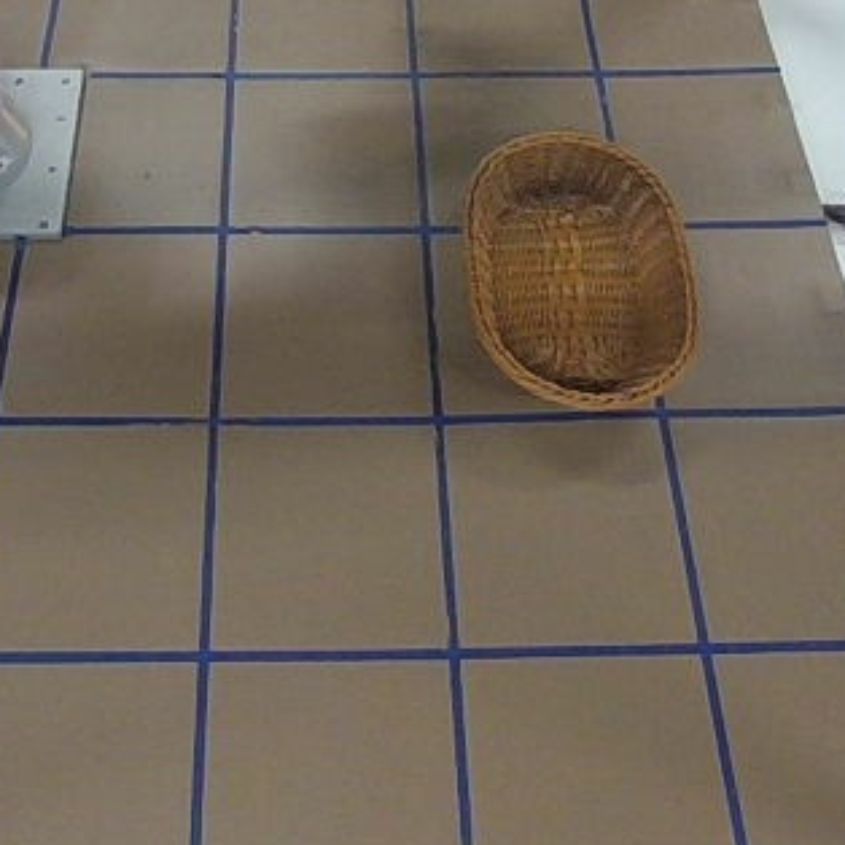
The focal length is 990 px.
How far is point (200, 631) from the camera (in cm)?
95.6
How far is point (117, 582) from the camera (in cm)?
98.0
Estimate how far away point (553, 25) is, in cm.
134.4
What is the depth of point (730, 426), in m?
1.05
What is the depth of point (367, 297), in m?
1.14
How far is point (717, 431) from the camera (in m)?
1.05
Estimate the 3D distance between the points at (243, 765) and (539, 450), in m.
0.42
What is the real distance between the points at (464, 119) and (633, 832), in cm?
79.7
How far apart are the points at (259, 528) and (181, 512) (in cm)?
8.2
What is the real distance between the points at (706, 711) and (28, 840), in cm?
62.1
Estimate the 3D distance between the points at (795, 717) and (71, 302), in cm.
84.4
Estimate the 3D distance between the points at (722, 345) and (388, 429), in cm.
38.5
